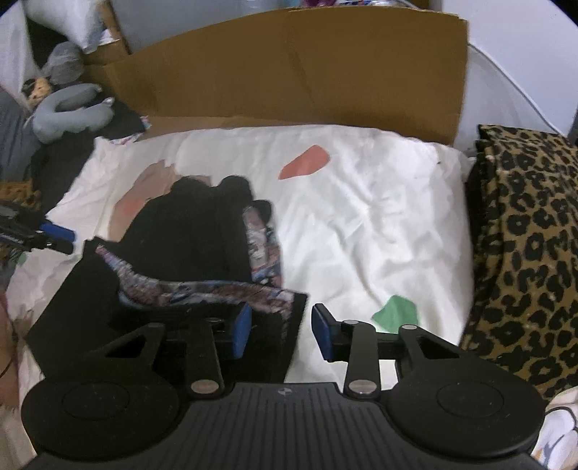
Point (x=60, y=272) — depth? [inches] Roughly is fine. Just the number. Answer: 13
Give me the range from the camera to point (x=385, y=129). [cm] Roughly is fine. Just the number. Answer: 38
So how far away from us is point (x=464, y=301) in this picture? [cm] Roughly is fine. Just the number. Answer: 19
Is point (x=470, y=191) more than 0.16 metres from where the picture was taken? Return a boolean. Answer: True
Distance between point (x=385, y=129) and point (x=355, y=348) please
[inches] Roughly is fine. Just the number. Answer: 16
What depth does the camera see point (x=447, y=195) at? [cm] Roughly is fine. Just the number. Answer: 27
